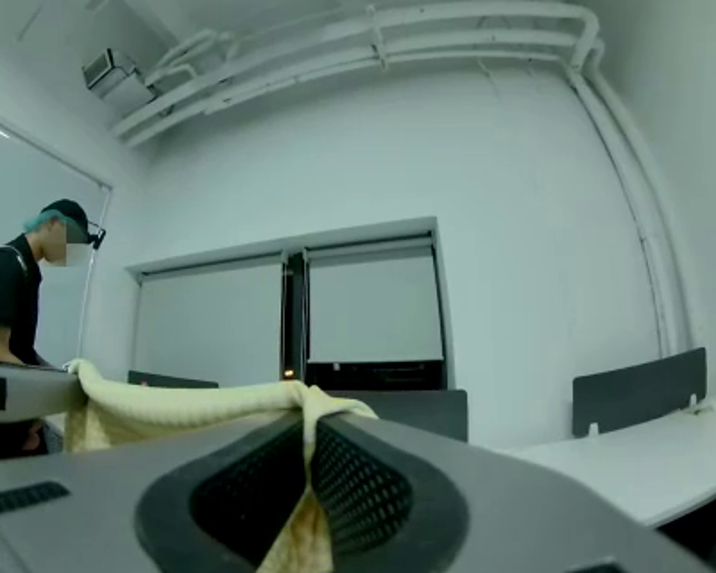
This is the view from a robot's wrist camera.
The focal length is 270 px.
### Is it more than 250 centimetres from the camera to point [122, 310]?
No.

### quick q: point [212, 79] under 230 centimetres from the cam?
Yes.

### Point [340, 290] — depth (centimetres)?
144.2

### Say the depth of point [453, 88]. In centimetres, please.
139.3

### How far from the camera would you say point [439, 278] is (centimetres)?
133.6

